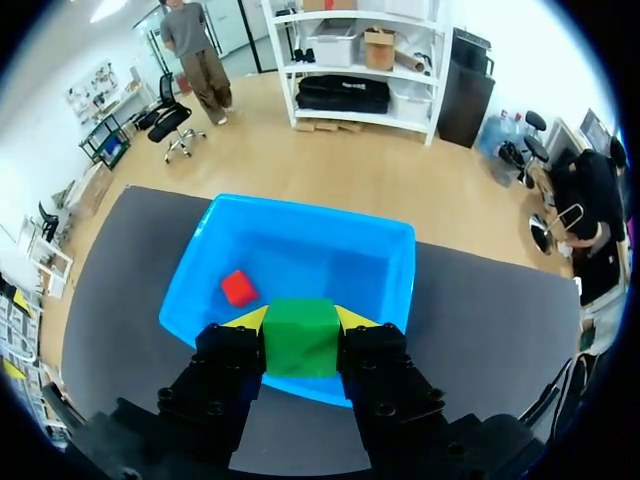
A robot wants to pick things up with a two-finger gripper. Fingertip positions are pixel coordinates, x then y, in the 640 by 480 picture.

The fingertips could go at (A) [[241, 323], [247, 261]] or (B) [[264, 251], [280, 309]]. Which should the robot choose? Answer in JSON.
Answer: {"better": "A", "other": "misses"}

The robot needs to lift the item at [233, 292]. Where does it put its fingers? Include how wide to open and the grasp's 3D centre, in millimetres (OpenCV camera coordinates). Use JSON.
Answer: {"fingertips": [[226, 301], [262, 279]], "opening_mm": 53, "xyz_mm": [-77, 70, 239]}

